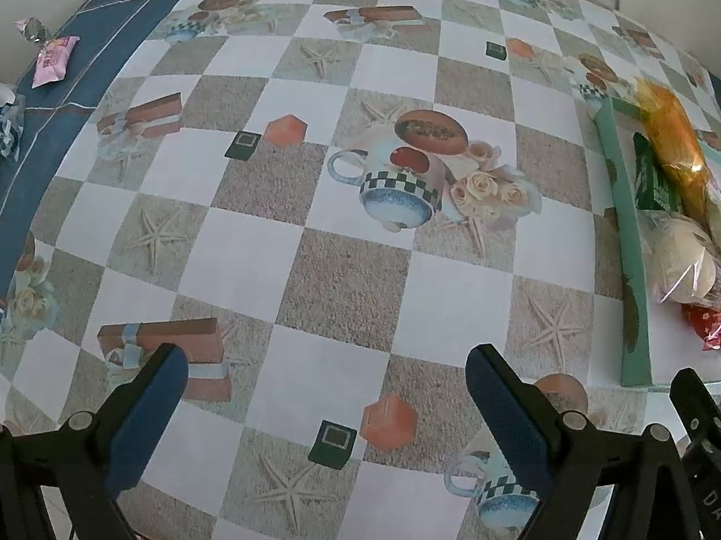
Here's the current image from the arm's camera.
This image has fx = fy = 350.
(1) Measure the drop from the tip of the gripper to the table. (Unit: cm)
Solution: I'd estimate 5.7 cm.
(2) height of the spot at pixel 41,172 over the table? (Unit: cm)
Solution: Its height is 0.0 cm.
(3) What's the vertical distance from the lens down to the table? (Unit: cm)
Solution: The camera is at 19.1 cm.
